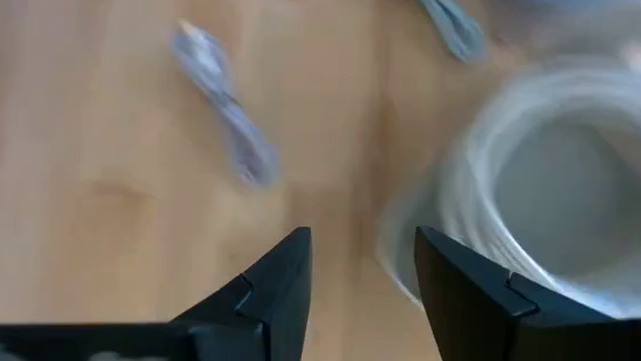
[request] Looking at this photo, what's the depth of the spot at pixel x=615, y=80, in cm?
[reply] around 19.5 cm
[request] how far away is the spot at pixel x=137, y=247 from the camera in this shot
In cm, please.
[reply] around 23.1 cm
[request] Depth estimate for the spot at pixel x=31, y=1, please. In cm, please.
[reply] around 24.4 cm
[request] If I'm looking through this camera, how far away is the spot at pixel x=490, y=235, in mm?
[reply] around 187 mm
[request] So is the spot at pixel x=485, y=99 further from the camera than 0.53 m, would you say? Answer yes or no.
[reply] no
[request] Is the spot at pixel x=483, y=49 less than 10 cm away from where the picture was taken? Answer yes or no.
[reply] no
